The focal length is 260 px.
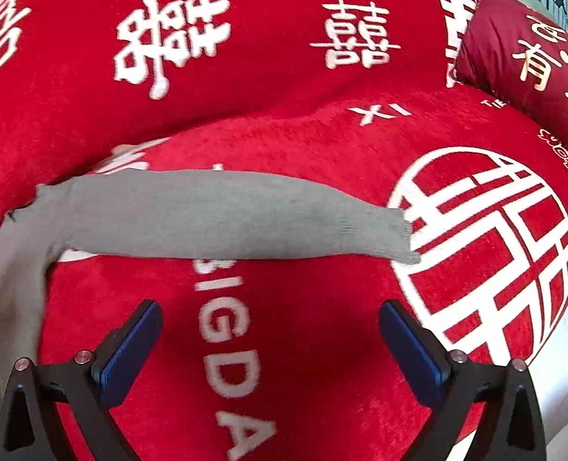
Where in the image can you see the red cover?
[317, 144]

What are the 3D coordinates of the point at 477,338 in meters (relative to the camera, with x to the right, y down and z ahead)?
(0.149, 0.082, 0.142)

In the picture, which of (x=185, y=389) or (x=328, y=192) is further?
(x=328, y=192)

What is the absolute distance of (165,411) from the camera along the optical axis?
0.13 metres

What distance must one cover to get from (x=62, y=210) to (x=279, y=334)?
1.131 ft

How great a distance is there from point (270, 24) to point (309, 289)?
1.232 feet

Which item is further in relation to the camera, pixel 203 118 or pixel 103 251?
pixel 203 118

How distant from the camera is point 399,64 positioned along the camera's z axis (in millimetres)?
395

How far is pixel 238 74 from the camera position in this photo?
348mm

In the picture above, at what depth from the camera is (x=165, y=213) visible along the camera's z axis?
0.23 metres

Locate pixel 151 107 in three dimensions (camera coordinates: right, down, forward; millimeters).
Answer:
(-205, -193, 329)

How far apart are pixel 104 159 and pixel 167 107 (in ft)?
0.47

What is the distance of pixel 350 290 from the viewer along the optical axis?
190 mm

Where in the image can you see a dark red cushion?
[538, 81]

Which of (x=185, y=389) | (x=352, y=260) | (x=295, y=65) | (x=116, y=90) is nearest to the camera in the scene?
(x=185, y=389)

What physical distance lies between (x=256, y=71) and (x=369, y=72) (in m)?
0.21

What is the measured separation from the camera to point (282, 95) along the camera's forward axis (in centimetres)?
39.9

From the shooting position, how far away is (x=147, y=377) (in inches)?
5.67

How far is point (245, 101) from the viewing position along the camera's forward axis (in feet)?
1.27
